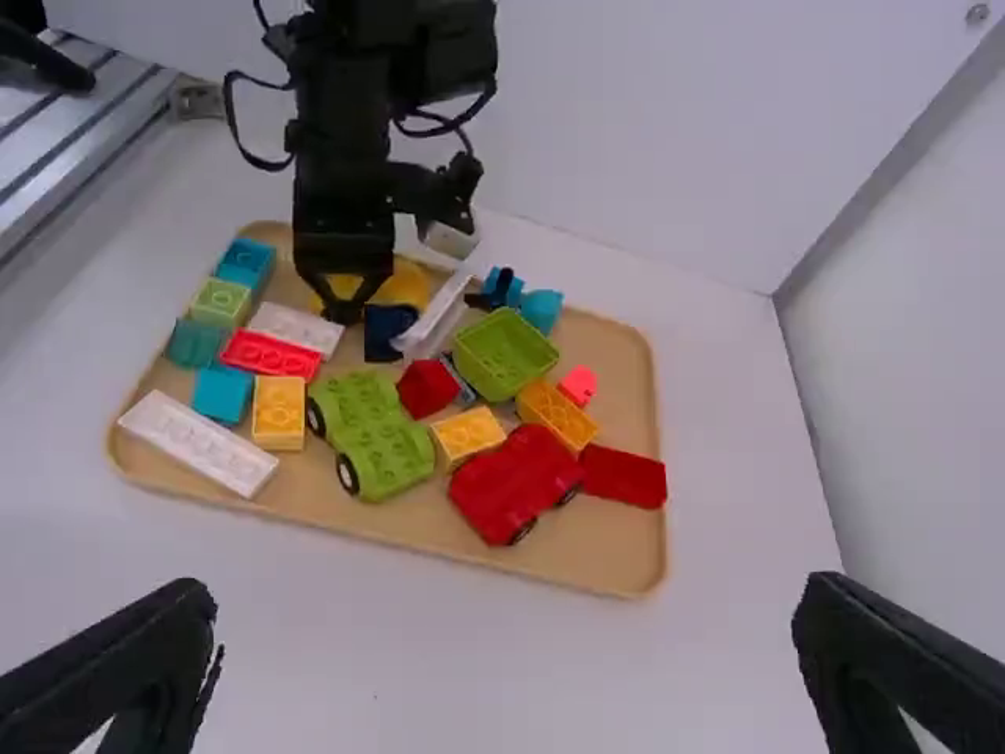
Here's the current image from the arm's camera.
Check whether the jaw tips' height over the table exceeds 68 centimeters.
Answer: no
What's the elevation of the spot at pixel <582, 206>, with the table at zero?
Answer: about 3.5 centimeters
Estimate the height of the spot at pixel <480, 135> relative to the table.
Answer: about 7.3 centimeters
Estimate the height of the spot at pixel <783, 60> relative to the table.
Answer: about 22.9 centimeters
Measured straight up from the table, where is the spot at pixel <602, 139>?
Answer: about 11.0 centimeters
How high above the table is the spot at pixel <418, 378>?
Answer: about 2.8 centimeters
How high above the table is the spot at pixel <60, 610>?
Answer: about 0.0 centimeters
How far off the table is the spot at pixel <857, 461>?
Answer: about 2.2 centimeters
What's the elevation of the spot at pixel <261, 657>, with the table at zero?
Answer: about 0.0 centimeters
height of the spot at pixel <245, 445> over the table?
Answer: about 1.5 centimeters
